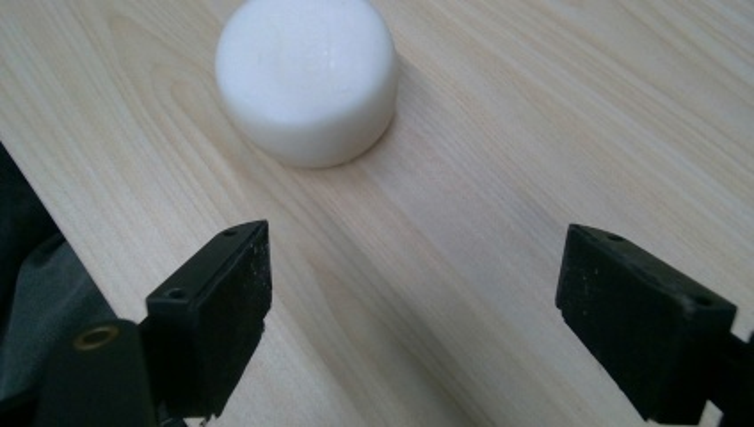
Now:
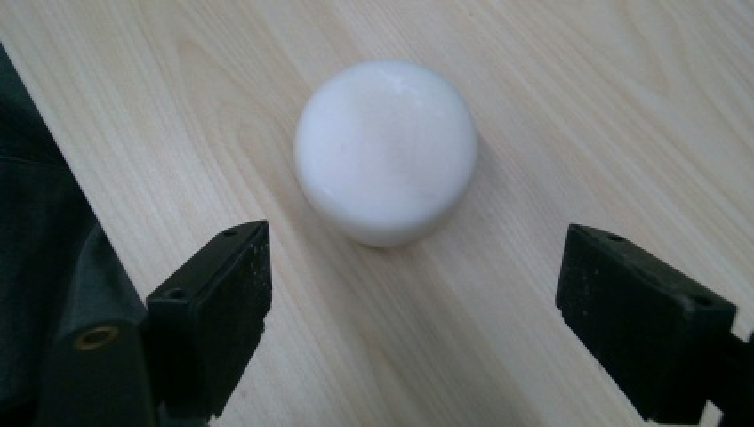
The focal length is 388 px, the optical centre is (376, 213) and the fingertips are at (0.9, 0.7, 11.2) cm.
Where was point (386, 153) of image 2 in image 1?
[300, 57]
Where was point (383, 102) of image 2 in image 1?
[293, 14]
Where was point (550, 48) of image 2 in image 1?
out of view
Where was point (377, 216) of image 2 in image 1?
[296, 114]
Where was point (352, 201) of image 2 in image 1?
[271, 105]
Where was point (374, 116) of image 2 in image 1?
[286, 27]
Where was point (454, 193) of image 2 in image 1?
[372, 85]
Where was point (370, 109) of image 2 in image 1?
[282, 22]
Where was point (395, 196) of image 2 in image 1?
[313, 95]
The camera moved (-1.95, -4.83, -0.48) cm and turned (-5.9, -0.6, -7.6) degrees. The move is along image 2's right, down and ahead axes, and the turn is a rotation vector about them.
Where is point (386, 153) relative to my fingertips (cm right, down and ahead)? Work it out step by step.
In image 1: (300, 57)
Lens distortion: small
With the camera's turn undone = (300, 57) rotated by (5.9, 0.6, 7.6) degrees = (326, 0)
Disparity in y = 0 - 153 = -153 px
Pixels from centre = 0 - 213 = -213 px
Depth = (focal length * move down - pixels from centre * move ahead) / disparity = (388 * (-4.83) - (-213) * (-0.48)) / (-153) = (-1874.04 - 102.24) / (-153) = -1976.28 / (-153) = 12.9 cm
Right of the camera = (x - centre x) * depth / focal length = (386 - 376) * 12.9 / 388 = 0.3 cm
Down from the camera = (y - centre y) * depth / focal length = (153 - 213) * 12.9 / 388 = -2.0 cm
From the fingertips = (right, down, depth) - fingertips = (0.3, -2.0, 12.9) - (0.9, 0.7, 11.2) = (-0.6, -2.7, 1.7) cm
Would the fingertips close on that exact spot? no
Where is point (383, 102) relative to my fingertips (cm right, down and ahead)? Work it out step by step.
In image 1: (293, 14)
Lens distortion: small
With the camera's turn undone = (293, 14) rotated by (5.9, 0.6, 7.6) degrees = (324, -49)
Disparity in y = -49 - 102 = -151 px
Pixels from centre = -49 - 213 = -262 px
Depth = (focal length * move down - pixels from centre * move ahead) / disparity = (388 * (-4.83) - (-262) * (-0.48)) / (-151) = (-1874.04 - 125.76) / (-151) = -1999.8 / (-151) = 13.2 cm
Right of the camera = (x - centre x) * depth / focal length = (383 - 376) * 13.2 / 388 = 0.2 cm
Down from the camera = (y - centre y) * depth / focal length = (102 - 213) * 13.2 / 388 = -3.8 cm
From the fingertips = (right, down, depth) - fingertips = (0.2, -3.8, 13.2) - (0.9, 0.7, 11.2) = (-0.7, -4.5, 2.0) cm
Would the fingertips close on that exact spot? no
